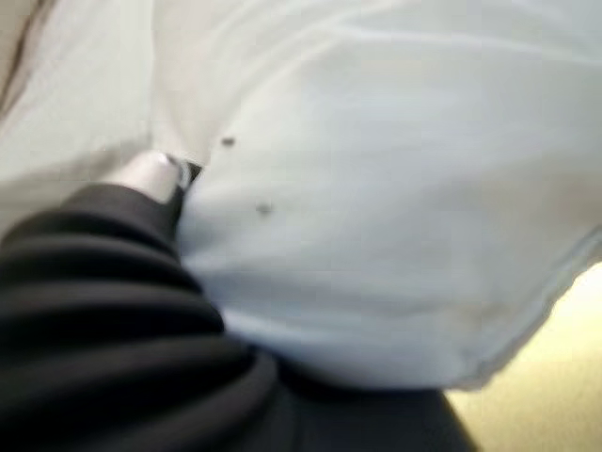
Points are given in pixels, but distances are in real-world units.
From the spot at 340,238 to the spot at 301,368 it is 0.033 meters.
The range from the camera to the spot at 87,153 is 0.321 meters.
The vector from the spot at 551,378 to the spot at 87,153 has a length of 0.721 meters.
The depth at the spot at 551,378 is 0.421 meters.
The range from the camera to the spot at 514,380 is 0.429 meters.
